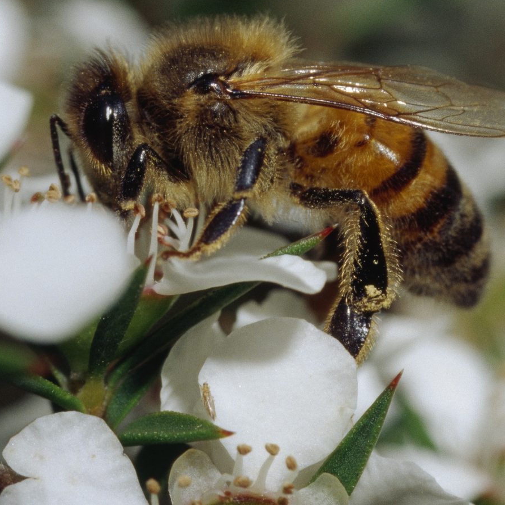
Camera distance of the honey bee at pixel (291,152)? (in cm) No need to be exact. about 6 centimeters
